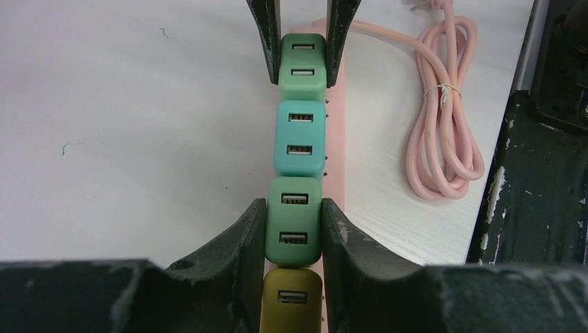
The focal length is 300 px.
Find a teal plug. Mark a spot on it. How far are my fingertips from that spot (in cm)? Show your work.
Where the fingertips would meet: pixel (294, 205), depth ≈ 14.9 cm
Teal plug: pixel (299, 139), depth ≈ 14.8 cm
Forward = object depth - fingertip depth = 14.8 - 14.9 = -0.1 cm
Right of the fingertips ≈ 0.3 cm
Down from the fingertips ≈ -3.3 cm
Distance = sqrt(forward^2 + right^2 + down^2) = sqrt((-0.1)^2 + 0.3^2 + (-3.3)^2) = 3.3 cm
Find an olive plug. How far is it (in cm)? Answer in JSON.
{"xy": [292, 299], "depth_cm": 12.4}
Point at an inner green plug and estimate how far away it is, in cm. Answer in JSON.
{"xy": [294, 221], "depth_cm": 13.4}
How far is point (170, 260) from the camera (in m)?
0.202
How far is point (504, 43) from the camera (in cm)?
27.1
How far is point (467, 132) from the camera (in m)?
0.220
